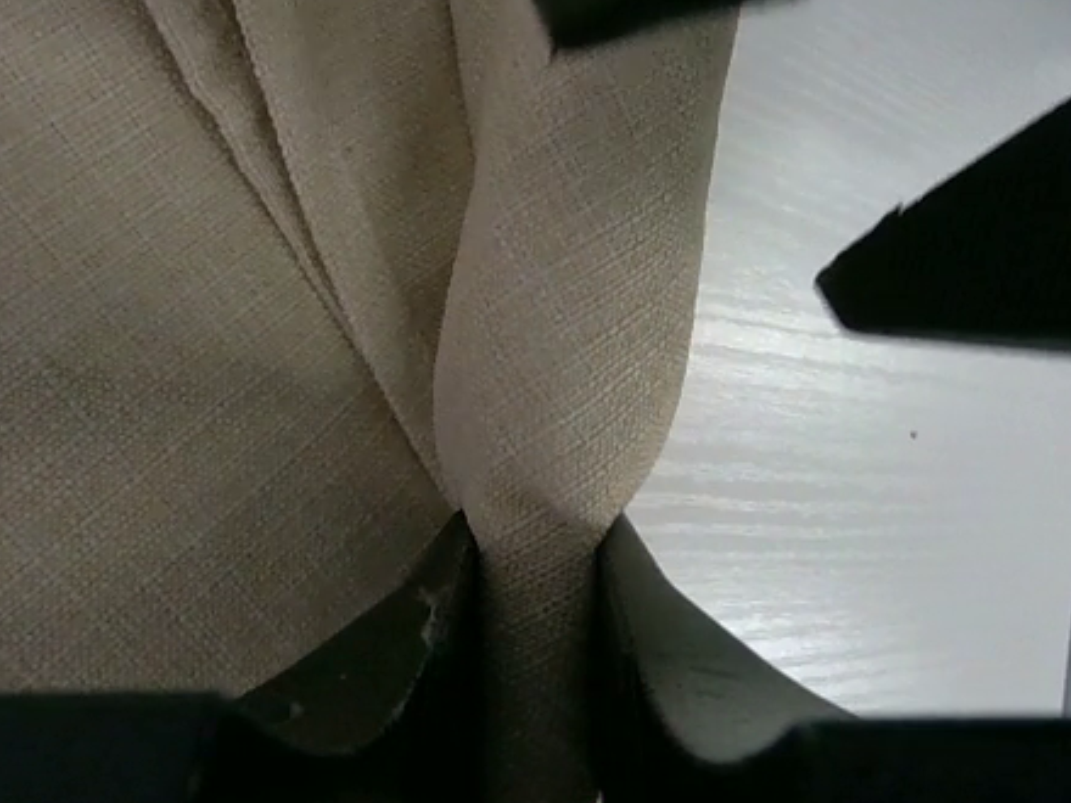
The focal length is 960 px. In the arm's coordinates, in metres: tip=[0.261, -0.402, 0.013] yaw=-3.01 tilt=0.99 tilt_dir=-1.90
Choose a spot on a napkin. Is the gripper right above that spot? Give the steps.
Napkin: pixel (69, 310)
Spot straight below the gripper: (502, 522)
Gap right in the image ≈ -0.064 m
Gap up in the image ≈ 0.033 m
Image right, in the arm's axes = (cos(yaw), sin(yaw)) = (cos(-3.01), sin(-3.01)) = (-0.991, -0.131)
Image up, in the arm's axes = (-sin(yaw), cos(yaw)) = (0.131, -0.991)
Move = gap right × image right + gap up × image up = -0.064 × (-0.991, -0.131) + 0.033 × (0.131, -0.991) = (0.068, -0.024) m
Target = tip + move = (0.261, -0.402) + (0.068, -0.024) = (0.329, -0.426) m
Length of the move = √(0.068² + (-0.024)²) = 0.072 m
Lined up (within 0.02 m)? 0.072 ≥ 0.02, so no
